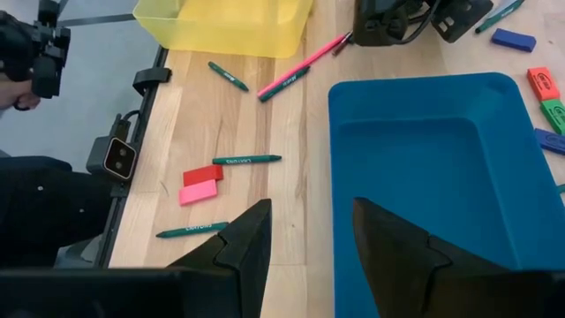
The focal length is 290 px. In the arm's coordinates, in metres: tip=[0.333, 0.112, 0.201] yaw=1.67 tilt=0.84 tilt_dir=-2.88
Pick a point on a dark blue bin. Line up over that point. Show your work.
Dark blue bin: pixel (441, 168)
Spot straight below the gripper: (330, 268)
Offset right in the image ≈ 0.131 m
Offset up in the image ≈ 0.104 m
Image right, in the arm's axes = (cos(yaw), sin(yaw)) = (cos(1.67), sin(1.67)) = (-0.099, 0.995)
Image up, in the arm's axes = (-sin(yaw), cos(yaw)) = (-0.995, -0.099)
Move = offset right × image right + offset up × image up = 0.131 × (-0.099, 0.995) + 0.104 × (-0.995, -0.099) = (-0.116, 0.120) m
Target = tip + move = (0.333, 0.112) + (-0.116, 0.120) = (0.217, 0.232) m
Length of the move = √((-0.116)² + 0.120²) = 0.167 m
Lined up before moving (within 0.02 m)? 0.167 ≥ 0.02, so no
